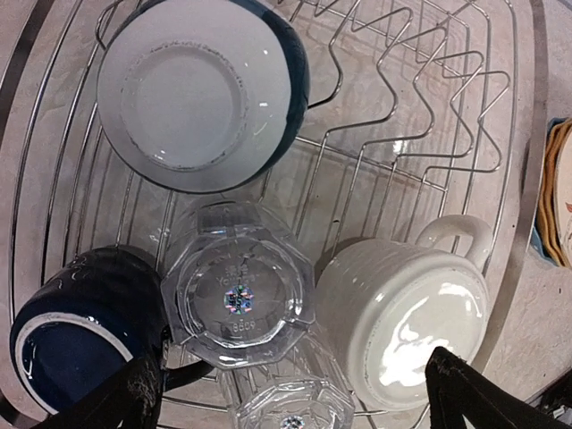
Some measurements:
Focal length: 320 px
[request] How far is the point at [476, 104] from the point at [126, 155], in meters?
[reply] about 0.320 m
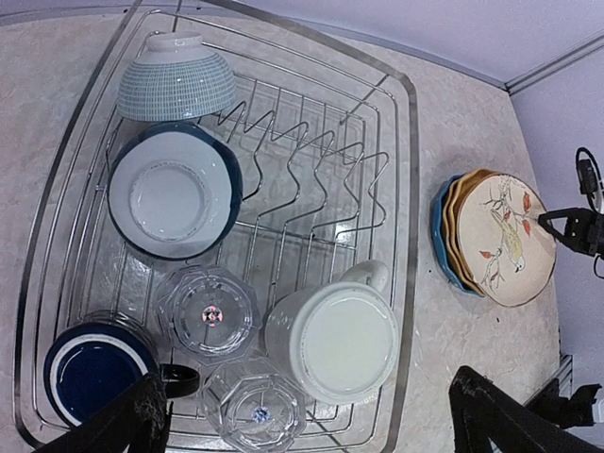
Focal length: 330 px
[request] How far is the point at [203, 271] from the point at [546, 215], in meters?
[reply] about 0.501 m
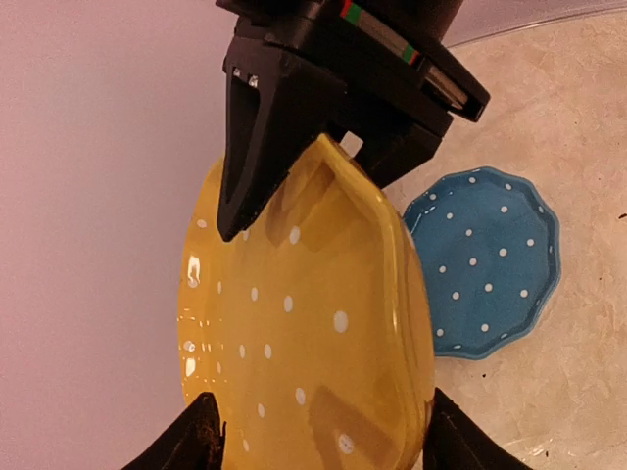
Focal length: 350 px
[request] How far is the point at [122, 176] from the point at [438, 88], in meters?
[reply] about 0.467 m
